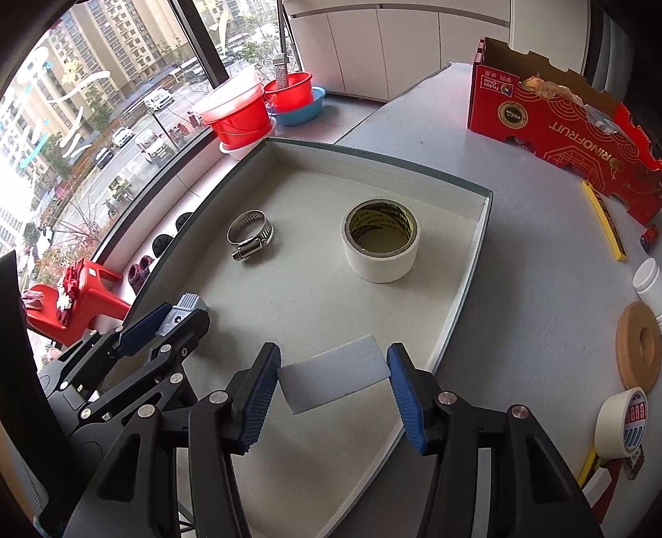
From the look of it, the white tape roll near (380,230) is 17.3 cm from the camera.
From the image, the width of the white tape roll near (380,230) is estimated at 4.3 cm.
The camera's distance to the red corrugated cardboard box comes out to 18.1 cm.
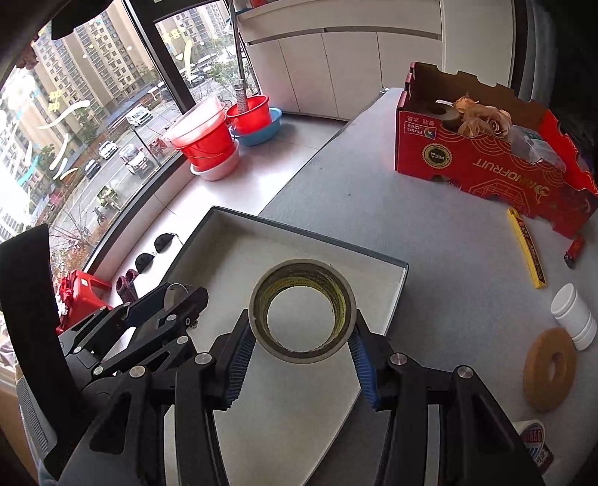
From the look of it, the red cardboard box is 17.3 cm from the camera.
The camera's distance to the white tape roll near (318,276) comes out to 10.9 cm.
